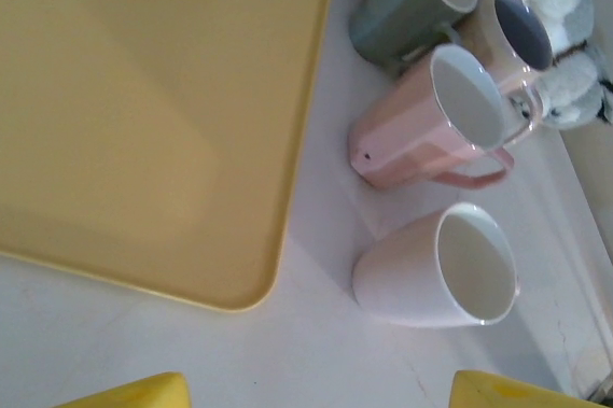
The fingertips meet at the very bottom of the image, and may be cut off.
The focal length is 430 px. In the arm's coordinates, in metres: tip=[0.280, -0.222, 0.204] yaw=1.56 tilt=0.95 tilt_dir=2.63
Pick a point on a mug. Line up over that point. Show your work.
Mug: pixel (440, 272)
Spot straight below the gripper: (141, 390)
Error right in the picture ~ 0.142 m
Error up in the picture ~ 0.065 m
Picture right, in the arm's axes = (cos(yaw), sin(yaw)) = (cos(1.56), sin(1.56)) = (0.011, 1.000)
Picture up, in the arm's axes = (-sin(yaw), cos(yaw)) = (-1.000, 0.011)
Move = error right * picture right + error up * picture up = 0.142 * (0.011, 1.000) + 0.065 * (-1.000, 0.011) = (-0.063, 0.143) m
Target = tip + move = (0.280, -0.222) + (-0.063, 0.143) = (0.217, -0.079) m
Length of the move = sqrt((-0.063)**2 + 0.143**2) = 0.156 m
Already lined up (within 0.02 m)? 0.156 >= 0.02, so no
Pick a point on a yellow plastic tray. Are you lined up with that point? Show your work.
Yellow plastic tray: pixel (138, 106)
Spot straight below the gripper: (141, 390)
Error right in the picture ~ -0.026 m
Error up in the picture ~ 0.180 m
Picture right, in the arm's axes = (cos(yaw), sin(yaw)) = (cos(1.56), sin(1.56)) = (0.011, 1.000)
Picture up, in the arm's axes = (-sin(yaw), cos(yaw)) = (-1.000, 0.011)
Move = error right * picture right + error up * picture up = -0.026 * (0.011, 1.000) + 0.180 * (-1.000, 0.011) = (-0.180, -0.024) m
Target = tip + move = (0.280, -0.222) + (-0.180, -0.024) = (0.100, -0.246) m
Length of the move = sqrt((-0.180)**2 + (-0.024)**2) = 0.182 m
Lined up (within 0.02 m)? 0.182 >= 0.02, so no
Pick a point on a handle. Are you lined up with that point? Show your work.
Handle: pixel (483, 179)
Spot straight below the gripper: (141, 390)
Error right in the picture ~ 0.239 m
Error up in the picture ~ 0.165 m
Picture right, in the arm's axes = (cos(yaw), sin(yaw)) = (cos(1.56), sin(1.56)) = (0.011, 1.000)
Picture up, in the arm's axes = (-sin(yaw), cos(yaw)) = (-1.000, 0.011)
Move = error right * picture right + error up * picture up = 0.239 * (0.011, 1.000) + 0.165 * (-1.000, 0.011) = (-0.162, 0.241) m
Target = tip + move = (0.280, -0.222) + (-0.162, 0.241) = (0.118, 0.019) m
Length of the move = sqrt((-0.162)**2 + 0.241**2) = 0.290 m
Lined up (within 0.02 m)? 0.290 >= 0.02, so no
